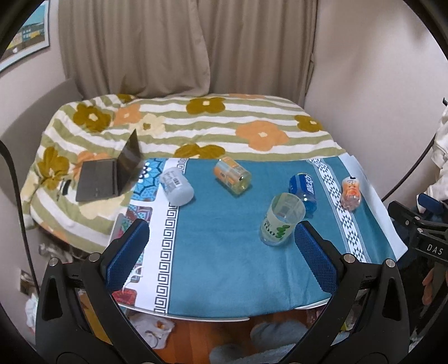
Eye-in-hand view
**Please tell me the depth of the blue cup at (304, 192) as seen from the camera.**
around 34.8 cm

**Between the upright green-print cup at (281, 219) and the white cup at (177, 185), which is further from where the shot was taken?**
the white cup

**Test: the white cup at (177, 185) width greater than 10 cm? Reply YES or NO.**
NO

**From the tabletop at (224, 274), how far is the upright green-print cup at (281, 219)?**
around 15.0 cm

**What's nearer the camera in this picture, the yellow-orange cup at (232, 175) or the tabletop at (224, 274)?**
the tabletop

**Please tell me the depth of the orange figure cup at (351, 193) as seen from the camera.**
around 35.4 cm

